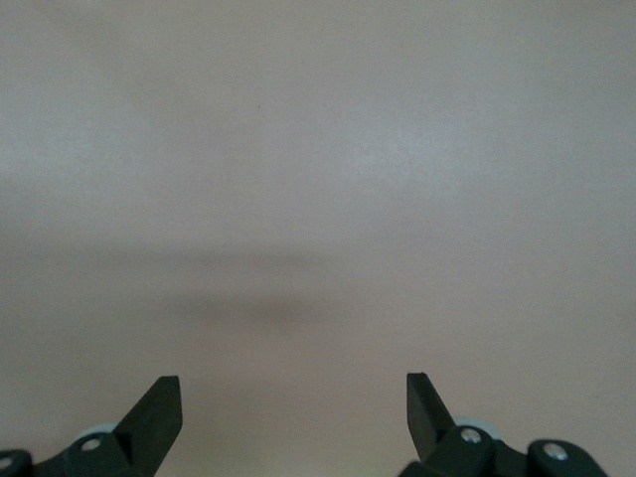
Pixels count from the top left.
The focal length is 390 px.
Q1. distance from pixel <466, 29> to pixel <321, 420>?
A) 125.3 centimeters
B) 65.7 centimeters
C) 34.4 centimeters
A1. B)

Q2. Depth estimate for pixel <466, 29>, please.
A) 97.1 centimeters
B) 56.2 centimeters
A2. B)

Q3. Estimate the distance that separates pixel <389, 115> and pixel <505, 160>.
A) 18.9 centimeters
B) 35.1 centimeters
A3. A)

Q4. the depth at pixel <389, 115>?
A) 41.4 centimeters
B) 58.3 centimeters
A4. B)

